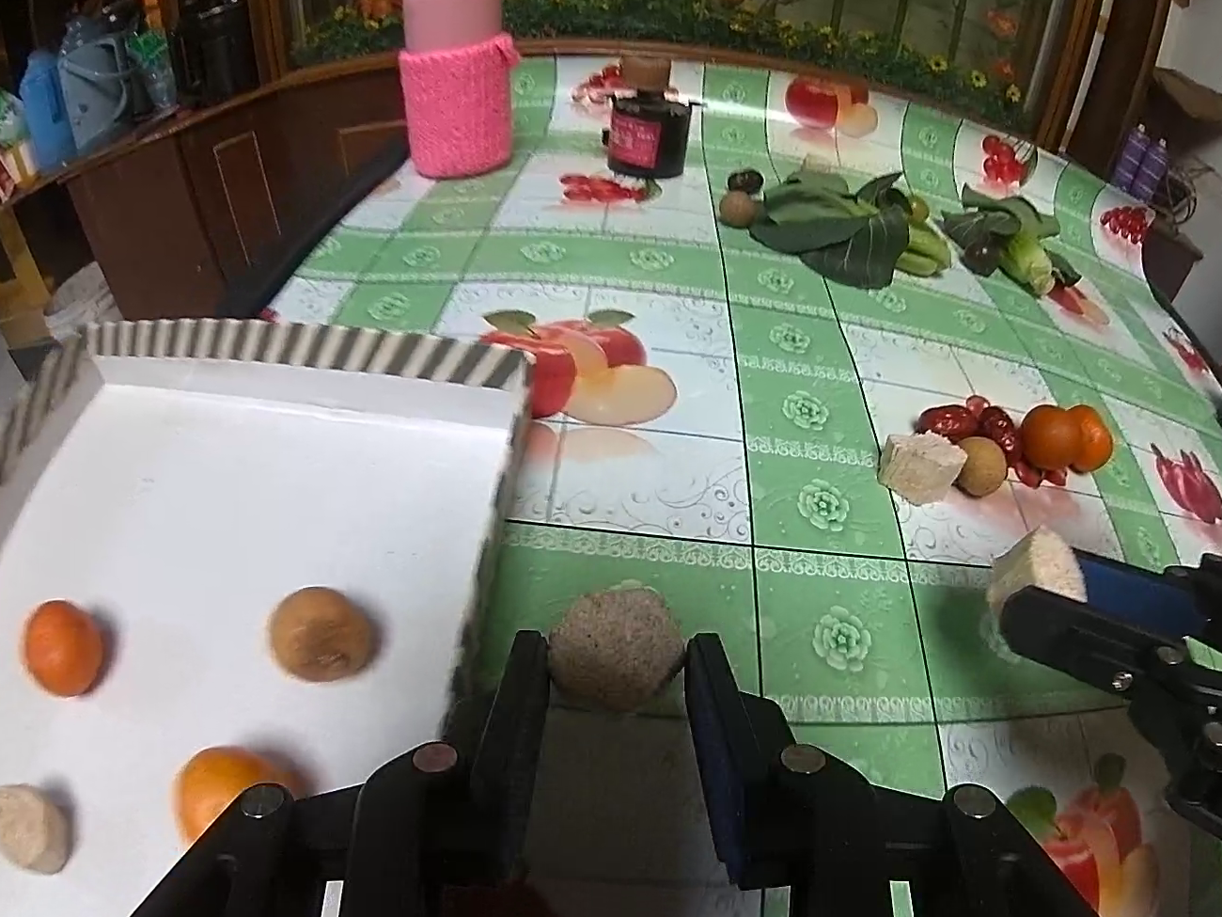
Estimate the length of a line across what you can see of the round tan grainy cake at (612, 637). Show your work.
Physical size: about 2.7 cm
Edge pixels: (600, 589), (631, 711)
Size in pixels = sqrt((631 - 600)^2 + (711 - 589)^2) = 126 px
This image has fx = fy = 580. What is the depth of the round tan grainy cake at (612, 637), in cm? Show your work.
Distance = focal length * physical size / size in pixels = 580 * 2.7 / 126 = 12.4 cm
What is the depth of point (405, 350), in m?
0.19
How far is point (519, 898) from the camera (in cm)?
12.1
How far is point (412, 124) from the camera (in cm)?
32.6
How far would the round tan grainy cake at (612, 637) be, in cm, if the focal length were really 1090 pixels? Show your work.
Distance = focal length * physical size / size in pixels = 1090 * 2.7 / 126 = 23.4 cm
